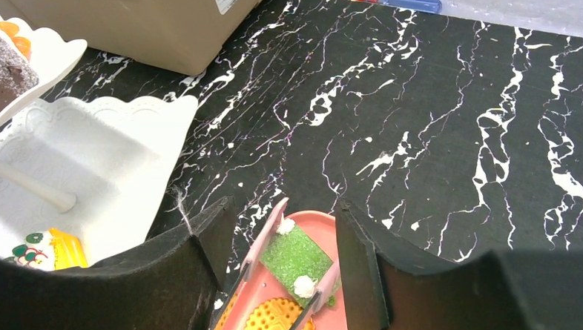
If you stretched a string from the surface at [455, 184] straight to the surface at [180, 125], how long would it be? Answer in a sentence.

The direct distance between the surface at [455, 184] and the surface at [180, 125] works out to 0.264m.

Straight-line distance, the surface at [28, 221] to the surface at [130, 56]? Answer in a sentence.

The vector from the surface at [28, 221] to the surface at [130, 56] has a length of 0.223m.

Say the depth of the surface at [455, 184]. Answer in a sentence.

The range from the camera to the surface at [455, 184] is 0.258m.

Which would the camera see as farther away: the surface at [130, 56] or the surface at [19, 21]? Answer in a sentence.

As for the surface at [130, 56] and the surface at [19, 21], the farther away is the surface at [130, 56].

